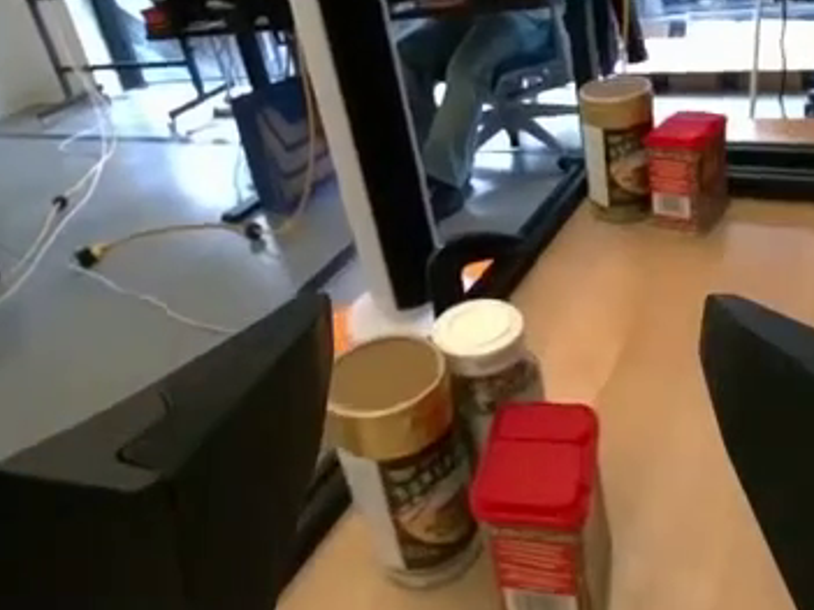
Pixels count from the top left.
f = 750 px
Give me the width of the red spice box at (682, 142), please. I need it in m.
0.060 meters

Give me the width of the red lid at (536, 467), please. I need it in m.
0.048 meters

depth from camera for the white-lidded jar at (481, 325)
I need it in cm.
36.3 centimeters

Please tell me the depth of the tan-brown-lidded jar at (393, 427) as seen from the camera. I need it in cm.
31.7 centimeters

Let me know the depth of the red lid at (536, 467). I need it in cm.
31.1 centimeters

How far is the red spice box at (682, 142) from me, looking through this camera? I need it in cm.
56.9 centimeters

